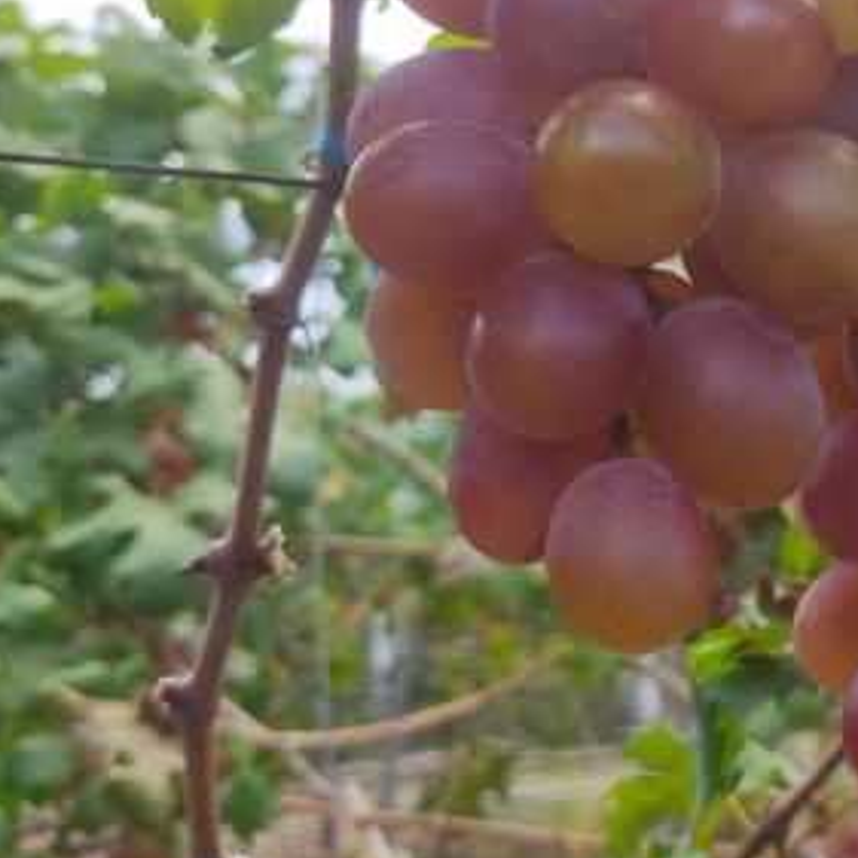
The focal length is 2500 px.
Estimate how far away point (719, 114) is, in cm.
28.9
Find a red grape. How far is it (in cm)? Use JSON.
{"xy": [572, 4], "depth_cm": 28.9}
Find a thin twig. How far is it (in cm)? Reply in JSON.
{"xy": [389, 725], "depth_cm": 85.2}
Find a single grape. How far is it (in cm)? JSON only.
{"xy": [731, 404], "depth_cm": 28.4}
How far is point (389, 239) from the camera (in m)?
0.290
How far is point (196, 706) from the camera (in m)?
0.392
